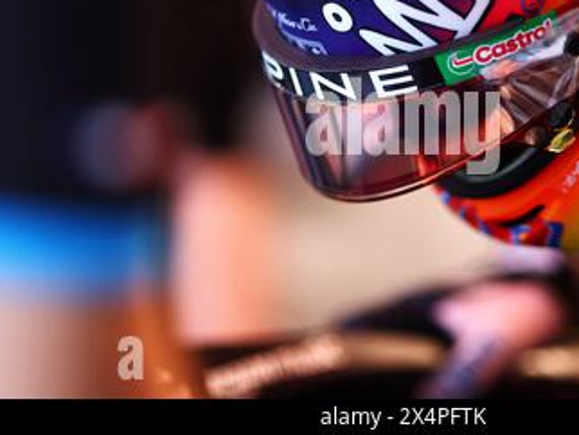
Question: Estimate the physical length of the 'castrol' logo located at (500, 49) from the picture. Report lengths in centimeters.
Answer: 5.8 centimeters.

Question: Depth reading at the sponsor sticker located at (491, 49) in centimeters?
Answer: 96.4 centimeters.

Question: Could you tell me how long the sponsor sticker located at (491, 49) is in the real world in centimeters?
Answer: 6.8 centimeters.

